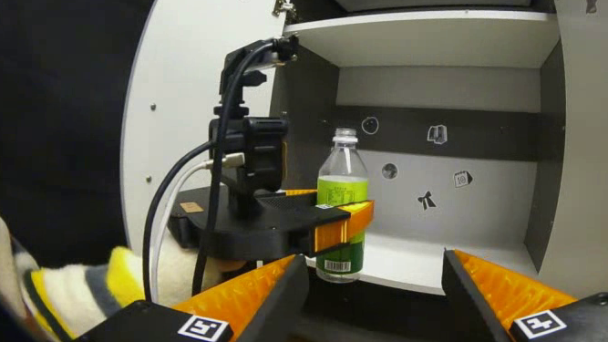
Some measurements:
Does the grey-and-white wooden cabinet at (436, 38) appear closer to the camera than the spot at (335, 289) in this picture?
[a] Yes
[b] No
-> [a]
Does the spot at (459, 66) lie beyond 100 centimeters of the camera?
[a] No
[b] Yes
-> [a]
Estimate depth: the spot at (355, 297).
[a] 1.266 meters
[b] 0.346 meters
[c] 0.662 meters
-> [c]
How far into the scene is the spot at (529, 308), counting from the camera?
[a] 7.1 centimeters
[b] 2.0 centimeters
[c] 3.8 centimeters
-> [a]
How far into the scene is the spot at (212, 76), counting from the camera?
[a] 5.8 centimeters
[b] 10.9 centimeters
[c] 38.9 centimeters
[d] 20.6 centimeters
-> [c]
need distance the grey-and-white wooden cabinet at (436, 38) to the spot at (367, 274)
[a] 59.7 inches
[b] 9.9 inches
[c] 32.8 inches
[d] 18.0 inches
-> [d]
